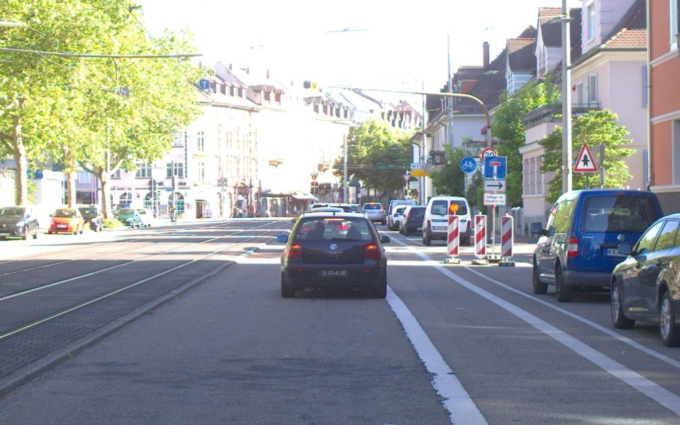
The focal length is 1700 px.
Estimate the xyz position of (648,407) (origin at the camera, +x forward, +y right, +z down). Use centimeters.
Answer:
(1326, 240, 151)

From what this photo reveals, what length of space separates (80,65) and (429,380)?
172ft

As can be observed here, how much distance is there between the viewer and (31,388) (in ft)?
45.0

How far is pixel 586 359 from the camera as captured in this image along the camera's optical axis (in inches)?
675

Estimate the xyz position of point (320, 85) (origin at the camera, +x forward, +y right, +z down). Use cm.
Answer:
(6050, -71, -448)

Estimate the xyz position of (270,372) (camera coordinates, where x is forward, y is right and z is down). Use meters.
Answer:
(15.53, -0.64, 1.45)

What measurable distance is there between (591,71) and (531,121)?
8.02 m

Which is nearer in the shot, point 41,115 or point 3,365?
point 3,365

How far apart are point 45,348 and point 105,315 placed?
4747 mm

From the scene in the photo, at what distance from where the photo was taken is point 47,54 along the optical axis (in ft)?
219

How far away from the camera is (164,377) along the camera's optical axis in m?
15.0

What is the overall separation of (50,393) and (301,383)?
7.24 ft

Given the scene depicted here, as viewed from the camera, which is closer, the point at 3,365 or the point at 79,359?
the point at 3,365

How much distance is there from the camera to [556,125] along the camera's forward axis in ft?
216

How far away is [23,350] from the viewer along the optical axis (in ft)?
53.8

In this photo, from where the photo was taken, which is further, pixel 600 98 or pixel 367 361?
pixel 600 98

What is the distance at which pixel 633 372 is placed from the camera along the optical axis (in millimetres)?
15985

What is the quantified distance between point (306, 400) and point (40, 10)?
53.5m

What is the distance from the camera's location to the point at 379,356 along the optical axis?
1719cm

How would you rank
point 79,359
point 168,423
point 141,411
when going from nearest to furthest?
point 168,423 < point 141,411 < point 79,359

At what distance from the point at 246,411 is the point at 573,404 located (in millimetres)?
2604

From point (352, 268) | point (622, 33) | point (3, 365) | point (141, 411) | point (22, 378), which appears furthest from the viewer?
point (622, 33)

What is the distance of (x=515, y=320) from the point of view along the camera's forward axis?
22754 millimetres
